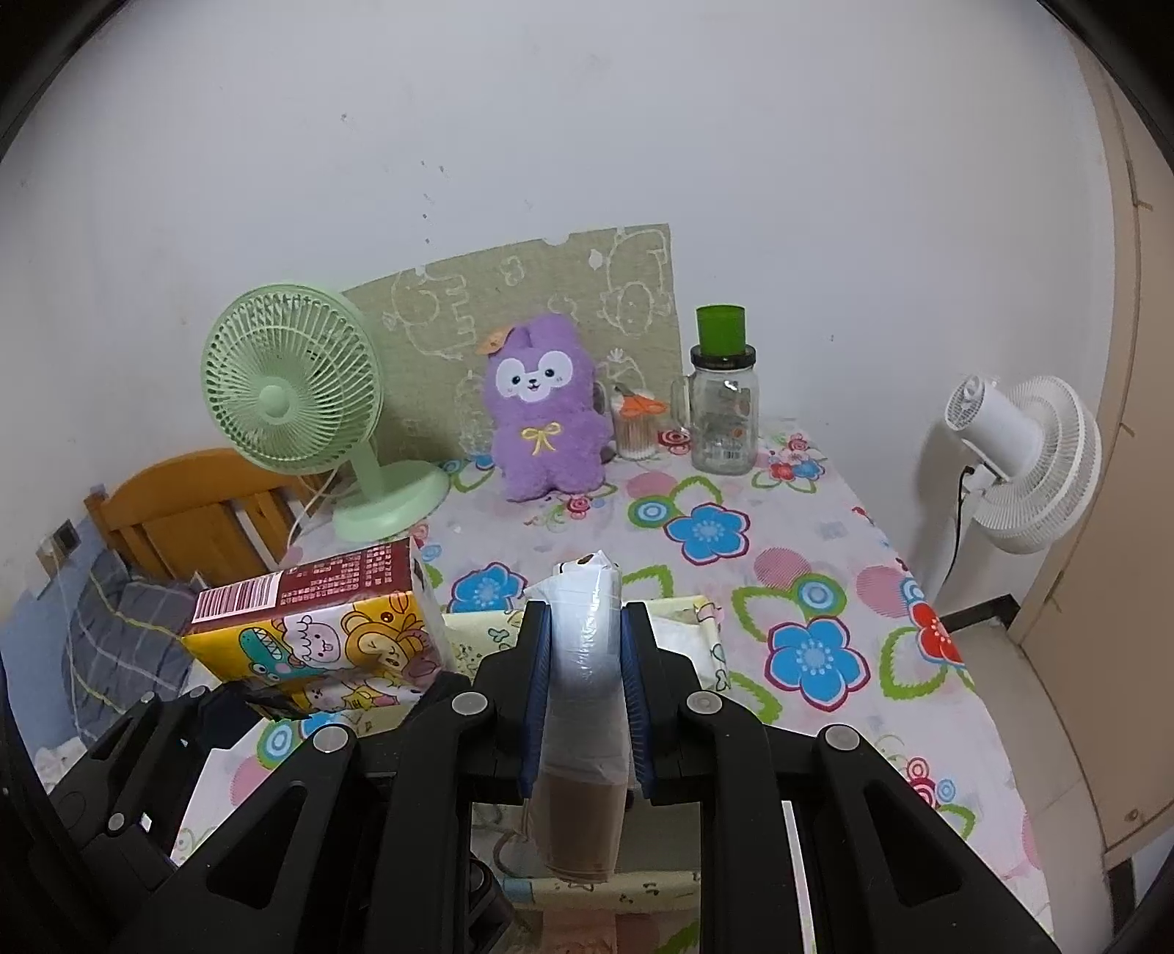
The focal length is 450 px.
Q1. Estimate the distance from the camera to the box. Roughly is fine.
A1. roughly 0.10 m

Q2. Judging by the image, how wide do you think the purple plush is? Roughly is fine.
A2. roughly 0.12 m

